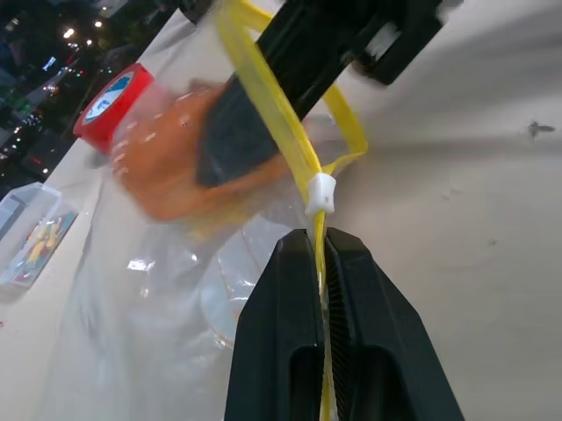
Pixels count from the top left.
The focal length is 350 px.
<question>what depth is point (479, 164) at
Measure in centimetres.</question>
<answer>12.5 centimetres.</answer>
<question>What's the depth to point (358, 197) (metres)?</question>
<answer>0.148 metres.</answer>
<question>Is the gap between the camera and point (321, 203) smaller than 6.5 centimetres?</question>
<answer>No.</answer>
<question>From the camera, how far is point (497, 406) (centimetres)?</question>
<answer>8.3 centimetres.</answer>
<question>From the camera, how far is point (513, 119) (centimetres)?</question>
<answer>12.8 centimetres.</answer>
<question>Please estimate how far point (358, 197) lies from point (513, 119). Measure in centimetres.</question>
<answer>6.4 centimetres.</answer>
